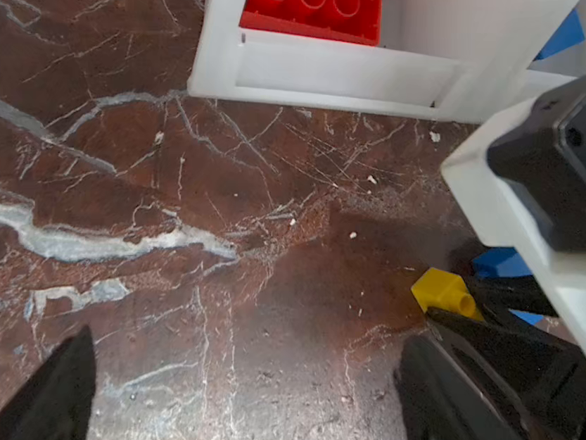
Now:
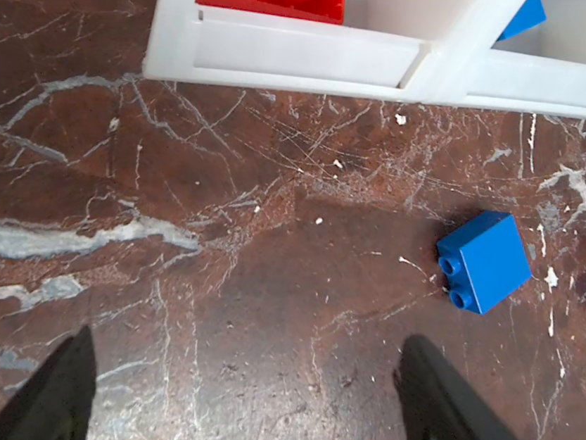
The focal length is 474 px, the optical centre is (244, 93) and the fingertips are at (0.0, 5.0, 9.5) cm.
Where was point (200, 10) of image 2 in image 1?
[243, 33]
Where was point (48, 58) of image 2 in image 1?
[100, 75]
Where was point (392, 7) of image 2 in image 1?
[427, 27]
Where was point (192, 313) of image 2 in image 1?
[229, 320]
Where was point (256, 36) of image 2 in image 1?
[294, 57]
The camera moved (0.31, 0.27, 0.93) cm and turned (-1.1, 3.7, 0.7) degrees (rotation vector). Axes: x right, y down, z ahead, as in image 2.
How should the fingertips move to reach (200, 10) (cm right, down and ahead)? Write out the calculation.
Same point in image 1: (243, 33)
Lens distortion: small, but non-square pixels can throw off triangulation
Estimated depth ≈ 15.4 cm
Right of the camera ≈ -1.4 cm
Down from the camera ≈ -2.5 cm
From the fingertips = (right, down, depth) - fingertips = (-1.4, -2.5, 15.4) - (0.0, 5.0, 9.5) = (-1.4, -7.5, 5.9) cm
Is that point where the fingertips would close? no
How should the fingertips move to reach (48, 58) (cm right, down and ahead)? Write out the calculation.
Same point in image 1: (100, 75)
Lens distortion: small
Corrected for the turn = (100, 75) rotated by (1.1, -3.7, -0.7) degrees = (65, 67)
Disparity in x = 65 - 48 = 17 px
Pixels from centre = 65 - 244 = -179 px
Depth = (focal length · move right - pixels from centre · move ahead) / disparity = (474 · 0.31 - (-179) · 0.93) / 17 = (146.94 - (-166.47)) / 17 = 313.41 / 17 = 18.4 cm
Right of the camera ≈ -7.6 cm
Down from the camera ≈ -1.2 cm
From the fingertips = (right, down, depth) - fingertips = (-7.6, -1.2, 18.4) - (0.0, 5.0, 9.5) = (-7.6, -6.2, 8.9) cm
Is that point where the fingertips would close? no
